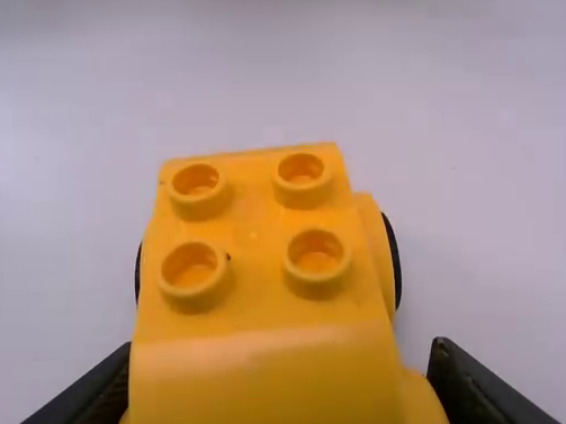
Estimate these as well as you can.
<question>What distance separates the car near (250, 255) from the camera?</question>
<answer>I'd say 3 inches.</answer>
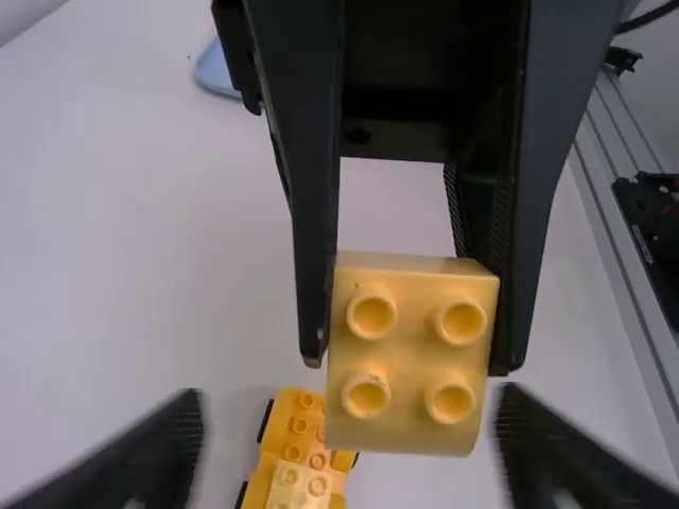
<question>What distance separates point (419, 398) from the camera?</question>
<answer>I'd say 3 inches.</answer>
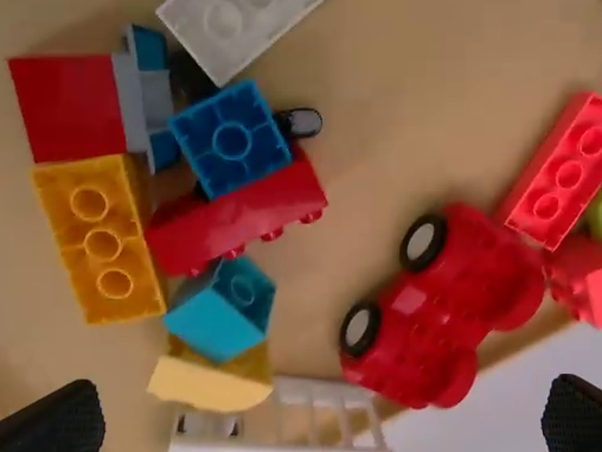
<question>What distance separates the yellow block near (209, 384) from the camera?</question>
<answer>I'd say 8 inches.</answer>
